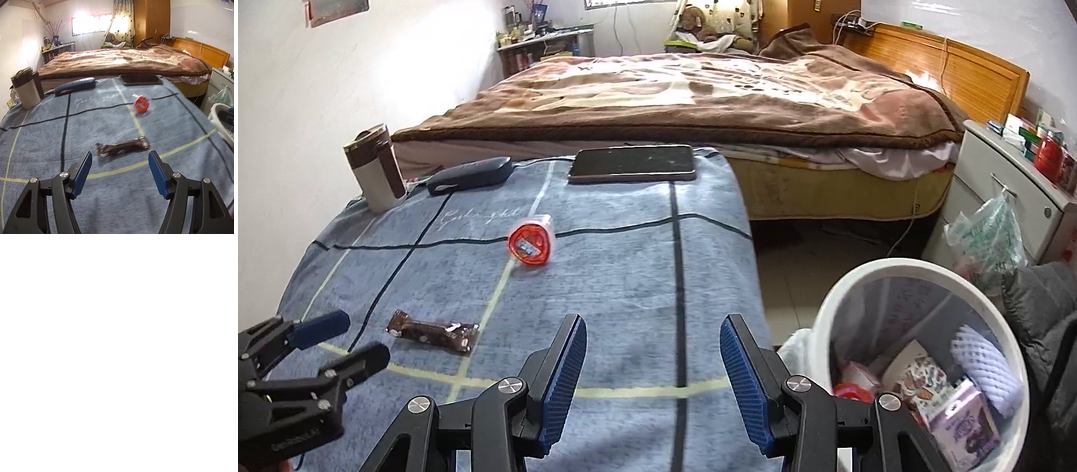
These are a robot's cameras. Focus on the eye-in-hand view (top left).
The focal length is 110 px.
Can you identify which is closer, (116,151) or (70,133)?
(116,151)

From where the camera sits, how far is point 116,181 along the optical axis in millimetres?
142

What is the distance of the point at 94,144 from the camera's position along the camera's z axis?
193 millimetres

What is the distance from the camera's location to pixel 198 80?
0.77 m

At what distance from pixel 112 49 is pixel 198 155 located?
6.540 ft

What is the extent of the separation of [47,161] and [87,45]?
112.01 inches

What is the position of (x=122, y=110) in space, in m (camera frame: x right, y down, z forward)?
(0.013, -0.014, 0.264)

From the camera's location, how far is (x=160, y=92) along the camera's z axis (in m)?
0.32

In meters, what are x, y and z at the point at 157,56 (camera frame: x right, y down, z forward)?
(0.536, -0.822, 1.259)

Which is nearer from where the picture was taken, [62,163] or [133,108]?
[62,163]

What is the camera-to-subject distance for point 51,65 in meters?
0.90

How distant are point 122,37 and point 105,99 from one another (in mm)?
2720

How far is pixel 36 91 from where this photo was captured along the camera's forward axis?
0.900 feet

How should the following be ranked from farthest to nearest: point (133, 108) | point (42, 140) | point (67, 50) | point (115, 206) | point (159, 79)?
1. point (67, 50)
2. point (159, 79)
3. point (133, 108)
4. point (42, 140)
5. point (115, 206)

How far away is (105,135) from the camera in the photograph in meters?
0.21

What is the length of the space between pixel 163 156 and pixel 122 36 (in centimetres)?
289.0

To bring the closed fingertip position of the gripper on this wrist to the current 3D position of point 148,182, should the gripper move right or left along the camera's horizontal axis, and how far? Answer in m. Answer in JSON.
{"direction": "right", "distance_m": 0.043}

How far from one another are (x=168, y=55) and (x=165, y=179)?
153.8cm

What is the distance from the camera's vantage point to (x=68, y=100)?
30.6 centimetres

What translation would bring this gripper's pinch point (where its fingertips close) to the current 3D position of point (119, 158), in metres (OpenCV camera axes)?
(0.000, 0.024, 0.043)

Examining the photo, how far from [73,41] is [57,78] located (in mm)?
2298

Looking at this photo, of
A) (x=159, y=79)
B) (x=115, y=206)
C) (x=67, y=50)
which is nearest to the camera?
(x=115, y=206)

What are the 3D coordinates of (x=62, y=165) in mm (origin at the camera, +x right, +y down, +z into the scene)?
(-94, 81, 159)

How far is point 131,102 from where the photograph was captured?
0.948 ft

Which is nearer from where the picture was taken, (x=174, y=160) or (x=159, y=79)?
(x=174, y=160)

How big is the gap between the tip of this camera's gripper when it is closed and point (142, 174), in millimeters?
59

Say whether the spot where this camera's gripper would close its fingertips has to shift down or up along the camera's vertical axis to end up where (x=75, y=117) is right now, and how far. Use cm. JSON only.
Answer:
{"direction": "up", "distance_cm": 4.3}
